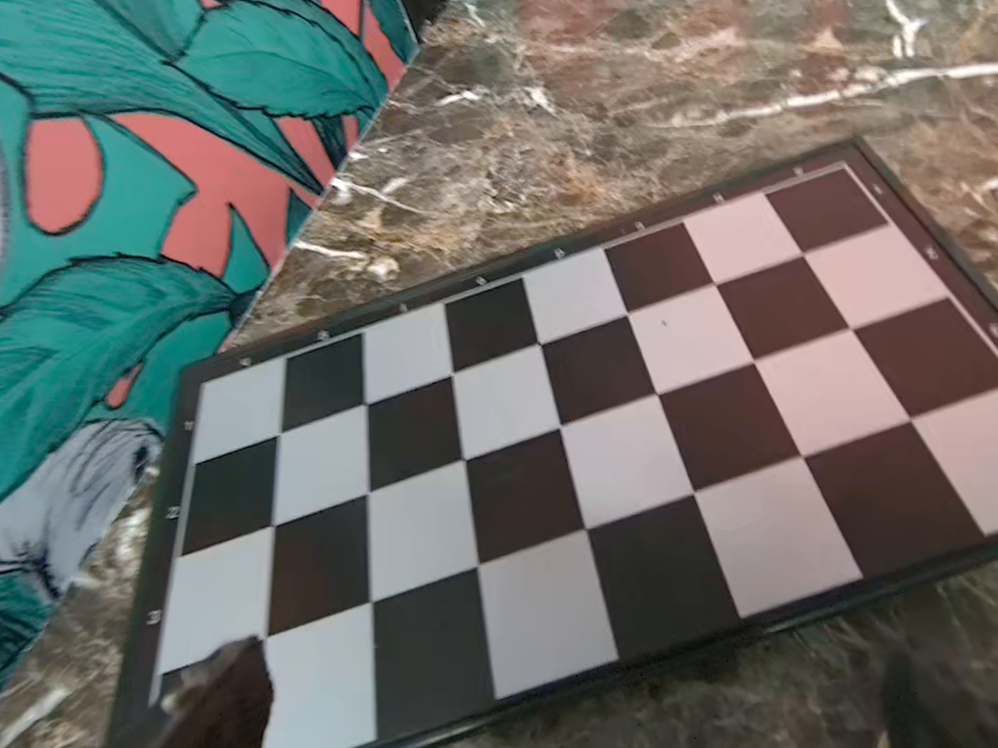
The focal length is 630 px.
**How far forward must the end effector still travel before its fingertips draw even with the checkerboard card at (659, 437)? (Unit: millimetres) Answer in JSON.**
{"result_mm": 89}

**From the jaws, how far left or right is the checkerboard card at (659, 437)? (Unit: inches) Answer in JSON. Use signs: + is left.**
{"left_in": -1.1}

